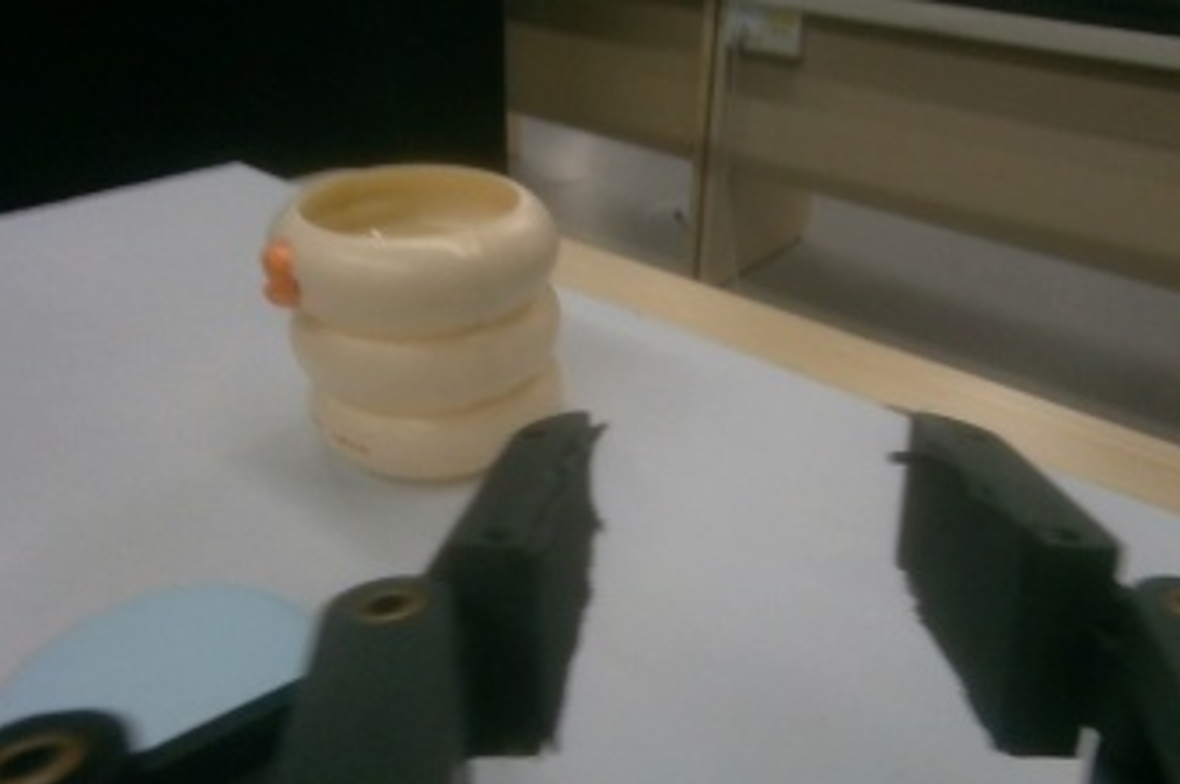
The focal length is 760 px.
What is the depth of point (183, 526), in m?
0.275
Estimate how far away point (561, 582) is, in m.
0.081
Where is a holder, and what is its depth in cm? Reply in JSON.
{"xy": [421, 323], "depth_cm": 25.7}
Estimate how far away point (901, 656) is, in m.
0.245
